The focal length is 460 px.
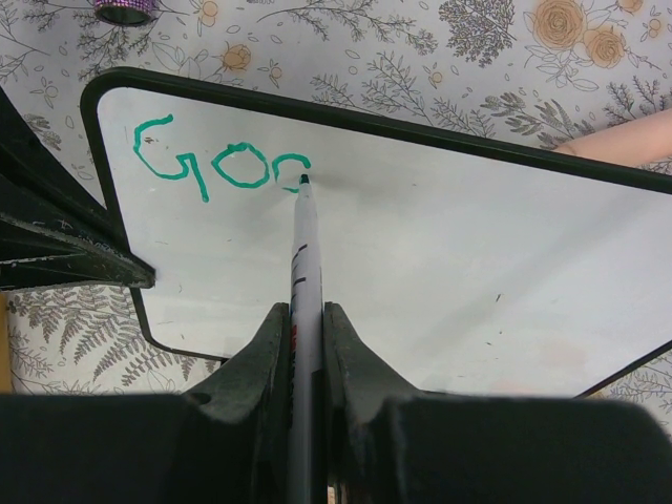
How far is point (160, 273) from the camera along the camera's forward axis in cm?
23.4

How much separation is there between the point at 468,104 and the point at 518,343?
0.588ft

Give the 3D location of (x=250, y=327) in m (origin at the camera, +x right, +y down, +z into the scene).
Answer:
(-0.052, 0.046, 0.273)

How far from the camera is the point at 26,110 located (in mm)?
306

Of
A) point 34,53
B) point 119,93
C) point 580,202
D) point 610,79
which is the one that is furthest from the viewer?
point 610,79

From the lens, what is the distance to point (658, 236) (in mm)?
191

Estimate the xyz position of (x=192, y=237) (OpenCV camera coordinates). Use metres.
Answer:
(-0.067, -0.007, 0.210)

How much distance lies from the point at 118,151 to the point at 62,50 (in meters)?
0.200

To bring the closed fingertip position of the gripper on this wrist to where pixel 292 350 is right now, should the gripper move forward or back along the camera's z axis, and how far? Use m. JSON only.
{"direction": "back", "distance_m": 0.034}

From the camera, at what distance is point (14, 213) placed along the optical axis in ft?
0.593

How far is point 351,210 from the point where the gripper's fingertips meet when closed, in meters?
0.058

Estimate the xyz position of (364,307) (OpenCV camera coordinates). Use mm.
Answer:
(15, 30, 247)

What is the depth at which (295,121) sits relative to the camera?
158 millimetres

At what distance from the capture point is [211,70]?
0.319 m

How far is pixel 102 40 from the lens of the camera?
1.015 ft

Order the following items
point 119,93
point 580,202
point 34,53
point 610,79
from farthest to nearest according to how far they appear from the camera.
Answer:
point 610,79 → point 34,53 → point 580,202 → point 119,93

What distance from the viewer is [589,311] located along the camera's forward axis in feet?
0.770

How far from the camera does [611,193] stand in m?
0.175

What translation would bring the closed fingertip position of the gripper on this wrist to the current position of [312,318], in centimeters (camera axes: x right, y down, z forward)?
(0.3, -0.2, -2.6)

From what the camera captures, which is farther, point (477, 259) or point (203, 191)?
point (477, 259)

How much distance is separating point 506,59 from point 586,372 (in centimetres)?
22.6

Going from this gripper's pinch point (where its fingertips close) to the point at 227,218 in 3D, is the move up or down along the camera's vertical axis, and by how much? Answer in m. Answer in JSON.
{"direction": "up", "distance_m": 0.035}

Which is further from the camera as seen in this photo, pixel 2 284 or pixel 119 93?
pixel 2 284

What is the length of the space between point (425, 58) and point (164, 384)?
308mm

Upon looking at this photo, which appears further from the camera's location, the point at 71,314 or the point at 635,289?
the point at 71,314

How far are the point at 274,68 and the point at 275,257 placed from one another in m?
0.172

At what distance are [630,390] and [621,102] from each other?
8.84 inches
